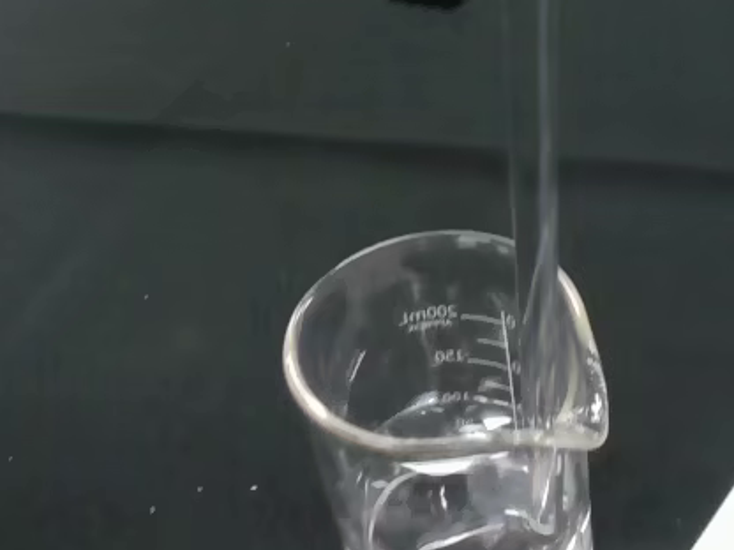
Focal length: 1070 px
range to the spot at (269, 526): 32.6 cm.
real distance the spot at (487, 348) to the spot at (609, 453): 7.1 cm.
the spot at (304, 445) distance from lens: 34.6 cm.
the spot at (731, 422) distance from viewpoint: 32.7 cm.
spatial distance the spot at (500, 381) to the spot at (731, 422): 8.6 cm.
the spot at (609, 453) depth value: 32.6 cm.
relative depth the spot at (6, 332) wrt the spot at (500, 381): 12.2 cm.
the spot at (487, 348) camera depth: 28.0 cm.
